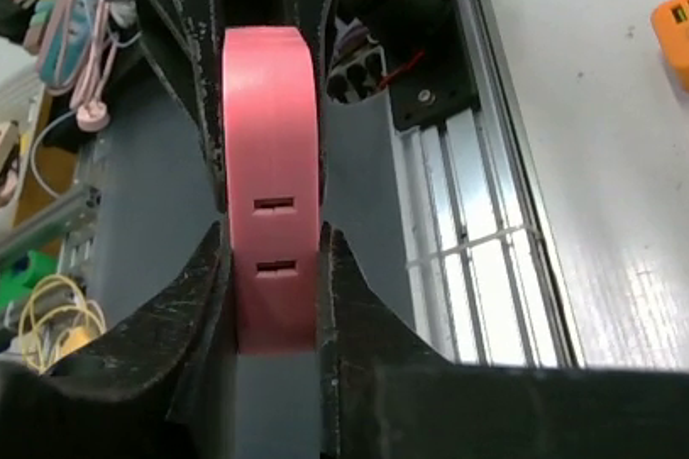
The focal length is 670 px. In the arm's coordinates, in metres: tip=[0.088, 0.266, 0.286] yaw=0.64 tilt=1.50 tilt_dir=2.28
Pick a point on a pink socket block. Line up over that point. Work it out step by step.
Pink socket block: pixel (268, 80)
Where the gripper would land: (678, 435)
Gap right in the image ≈ 0.025 m, after correcting for the viewing angle (in raw pixels, the point is left of the landing spot)
Gap up in the image ≈ 0.012 m
Image right, in the arm's axes = (cos(yaw), sin(yaw)) = (cos(0.64), sin(0.64)) = (0.802, 0.597)
Image up, in the arm's axes = (-sin(yaw), cos(yaw)) = (-0.597, 0.802)
Move = gap right × image right + gap up × image up = 0.025 × (0.802, 0.597) + 0.012 × (-0.597, 0.802) = (0.013, 0.025) m
Goal = tip + move = (0.088, 0.266) + (0.013, 0.025) = (0.101, 0.291) m
Distance to move = √(0.013² + 0.025²) = 0.028 m
Lined up before moving (within 0.02 m)? 0.028 ≥ 0.02, so no
